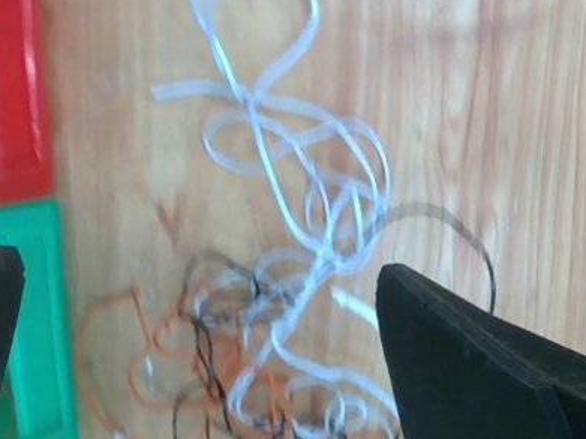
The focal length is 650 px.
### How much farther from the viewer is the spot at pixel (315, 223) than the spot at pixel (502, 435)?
215 millimetres

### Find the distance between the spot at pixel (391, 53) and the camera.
293 millimetres

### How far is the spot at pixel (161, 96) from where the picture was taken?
291 millimetres

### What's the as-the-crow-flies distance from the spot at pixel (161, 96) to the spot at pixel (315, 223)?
93 millimetres

